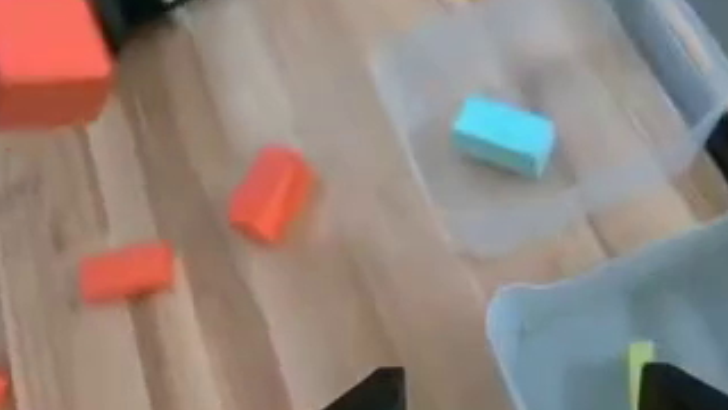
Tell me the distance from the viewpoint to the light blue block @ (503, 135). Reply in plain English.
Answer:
The camera is 0.485 meters from the light blue block @ (503, 135).
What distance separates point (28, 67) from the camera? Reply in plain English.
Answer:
It's roughly 0.200 meters from the lens.
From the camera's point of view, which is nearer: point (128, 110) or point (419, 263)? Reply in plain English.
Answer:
It's point (419, 263).
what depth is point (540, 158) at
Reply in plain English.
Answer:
About 0.486 meters.
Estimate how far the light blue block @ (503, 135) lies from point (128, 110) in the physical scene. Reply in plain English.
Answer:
Looks like 0.307 meters.
